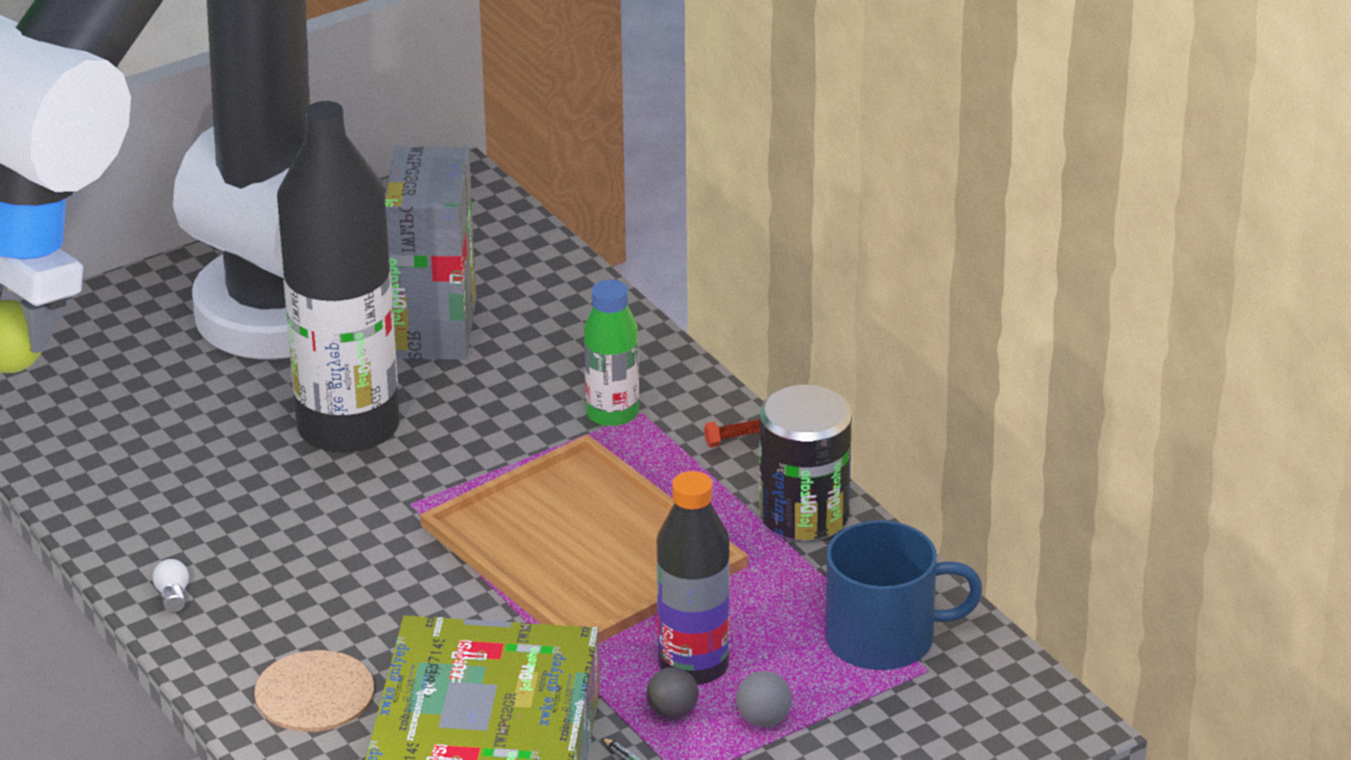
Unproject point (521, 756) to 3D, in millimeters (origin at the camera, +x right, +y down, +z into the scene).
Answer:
(-112, 275, 2670)

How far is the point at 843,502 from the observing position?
9.737 feet

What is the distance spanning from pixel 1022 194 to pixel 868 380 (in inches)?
15.49

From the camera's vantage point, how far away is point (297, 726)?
2793 mm

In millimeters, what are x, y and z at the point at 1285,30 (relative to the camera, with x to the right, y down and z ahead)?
(460, -264, 2758)

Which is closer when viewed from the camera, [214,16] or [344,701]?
[344,701]

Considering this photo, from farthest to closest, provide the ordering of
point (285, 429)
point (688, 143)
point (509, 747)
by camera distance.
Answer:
point (688, 143) → point (285, 429) → point (509, 747)

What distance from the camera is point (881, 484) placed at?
353.6 cm

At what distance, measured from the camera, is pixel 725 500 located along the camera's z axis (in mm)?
3021

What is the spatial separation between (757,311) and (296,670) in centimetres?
92.6

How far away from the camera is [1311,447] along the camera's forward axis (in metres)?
2.905

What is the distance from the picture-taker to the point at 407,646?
2773 millimetres

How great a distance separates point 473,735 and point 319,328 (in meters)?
0.464

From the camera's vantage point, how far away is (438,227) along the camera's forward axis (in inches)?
122.39

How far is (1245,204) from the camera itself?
287.5cm

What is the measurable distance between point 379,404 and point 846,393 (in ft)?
2.048
